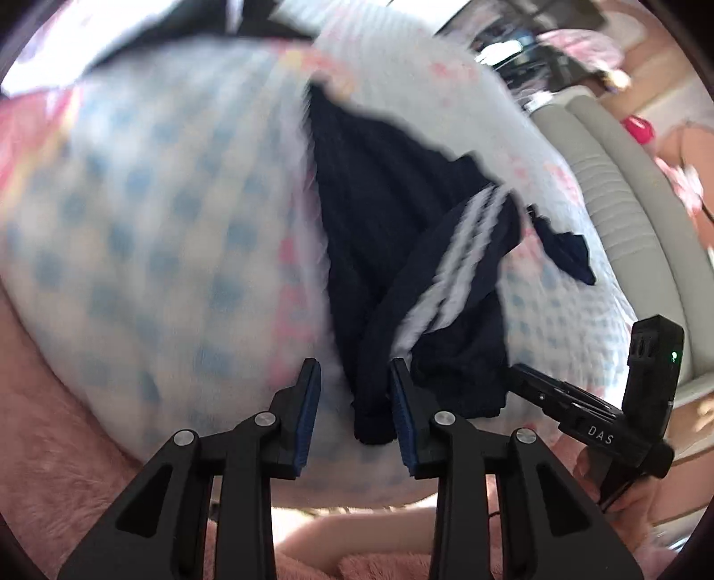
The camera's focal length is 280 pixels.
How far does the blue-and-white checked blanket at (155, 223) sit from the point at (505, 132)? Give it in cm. about 85.2 centimetres
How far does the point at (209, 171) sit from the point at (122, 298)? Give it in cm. about 6.9 centimetres
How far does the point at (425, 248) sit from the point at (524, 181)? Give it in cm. about 55.2 centimetres
